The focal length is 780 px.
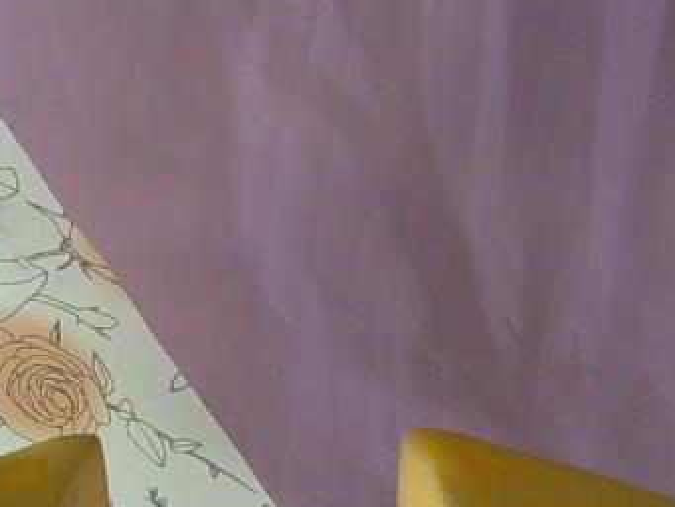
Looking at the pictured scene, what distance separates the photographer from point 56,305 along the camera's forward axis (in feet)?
0.466

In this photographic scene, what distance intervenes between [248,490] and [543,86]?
9.5 centimetres

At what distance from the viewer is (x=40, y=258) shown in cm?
13.8

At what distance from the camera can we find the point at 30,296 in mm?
142

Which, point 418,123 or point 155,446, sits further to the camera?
point 155,446

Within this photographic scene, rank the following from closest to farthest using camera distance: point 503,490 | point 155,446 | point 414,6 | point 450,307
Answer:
point 503,490 < point 414,6 < point 450,307 < point 155,446

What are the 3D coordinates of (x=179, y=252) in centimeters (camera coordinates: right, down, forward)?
(-2.8, 0.0, 13.4)

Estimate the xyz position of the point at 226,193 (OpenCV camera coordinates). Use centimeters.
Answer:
(-1.9, -1.0, 12.8)

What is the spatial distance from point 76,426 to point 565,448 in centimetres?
9.2

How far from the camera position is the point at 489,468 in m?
0.084

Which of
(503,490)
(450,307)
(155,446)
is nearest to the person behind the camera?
(503,490)

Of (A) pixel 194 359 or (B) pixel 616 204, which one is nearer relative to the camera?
(B) pixel 616 204

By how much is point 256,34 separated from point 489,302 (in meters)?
0.057

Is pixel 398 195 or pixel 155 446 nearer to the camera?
pixel 398 195

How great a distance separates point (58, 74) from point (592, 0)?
0.082m

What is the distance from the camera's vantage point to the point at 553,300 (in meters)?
0.130

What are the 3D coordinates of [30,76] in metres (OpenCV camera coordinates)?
(-0.051, -0.029, 0.122)

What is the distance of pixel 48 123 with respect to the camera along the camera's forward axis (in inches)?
4.94

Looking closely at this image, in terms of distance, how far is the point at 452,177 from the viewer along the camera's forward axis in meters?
0.122

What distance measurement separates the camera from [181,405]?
148mm

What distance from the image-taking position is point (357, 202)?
126 mm

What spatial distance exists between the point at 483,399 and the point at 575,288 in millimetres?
26
